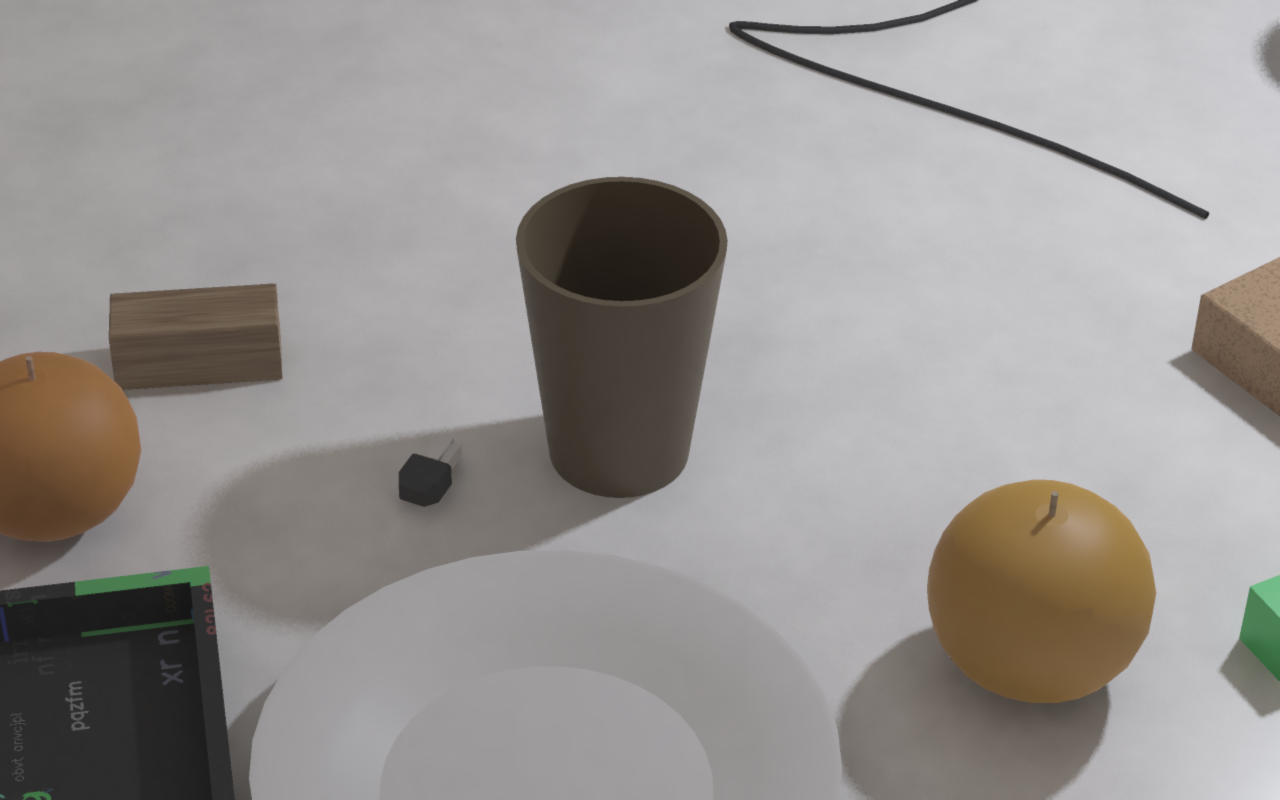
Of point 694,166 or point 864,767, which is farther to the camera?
point 694,166

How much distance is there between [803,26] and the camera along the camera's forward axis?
1.403 m

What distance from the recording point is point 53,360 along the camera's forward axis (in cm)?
111.0

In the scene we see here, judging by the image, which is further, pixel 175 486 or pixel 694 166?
pixel 694 166

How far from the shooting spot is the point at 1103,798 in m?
1.038

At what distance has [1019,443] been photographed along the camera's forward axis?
1182 mm

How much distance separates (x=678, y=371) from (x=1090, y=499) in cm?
16.7

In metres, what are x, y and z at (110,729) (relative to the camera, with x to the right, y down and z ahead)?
(-0.191, 0.119, 1.052)

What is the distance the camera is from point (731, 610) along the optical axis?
3.539 feet

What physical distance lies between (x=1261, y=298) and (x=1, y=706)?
53.3cm

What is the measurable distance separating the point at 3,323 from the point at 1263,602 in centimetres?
53.3

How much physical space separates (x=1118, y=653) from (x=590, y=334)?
22.7 cm

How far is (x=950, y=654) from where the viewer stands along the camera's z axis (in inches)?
41.61

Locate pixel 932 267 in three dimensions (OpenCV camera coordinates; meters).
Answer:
(0.127, -0.058, 1.269)

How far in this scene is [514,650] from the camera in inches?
42.53

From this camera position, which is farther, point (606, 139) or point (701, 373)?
point (606, 139)

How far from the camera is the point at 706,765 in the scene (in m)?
1.042
